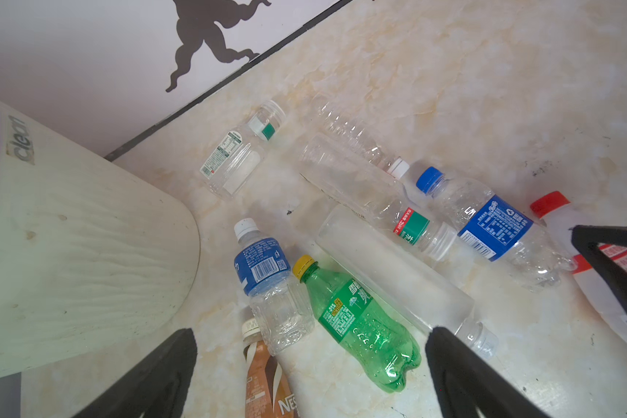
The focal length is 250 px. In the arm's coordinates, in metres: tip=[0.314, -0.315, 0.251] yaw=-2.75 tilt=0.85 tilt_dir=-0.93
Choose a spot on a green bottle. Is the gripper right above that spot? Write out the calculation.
Green bottle: at (359, 321)
Where the gripper would land: (351, 316)
Gap right in the picture ≈ 0.008 m
Gap up in the picture ≈ -0.004 m
Picture right, in the arm's axes = (cos(yaw), sin(yaw)) = (cos(-2.75), sin(-2.75)) = (-0.924, -0.382)
Picture up, in the arm's axes = (-sin(yaw), cos(yaw)) = (0.382, -0.924)
Move = gap right * picture right + gap up * picture up = 0.008 * (-0.924, -0.382) + (-0.004) * (0.382, -0.924) = (-0.009, 0.001) m
Target = tip + move = (0.314, -0.315) + (-0.009, 0.001) = (0.305, -0.314) m
Distance to move = sqrt((-0.009)^2 + 0.001^2) = 0.009 m
Lined up (within 0.02 m)? 0.009 < 0.02, so yes
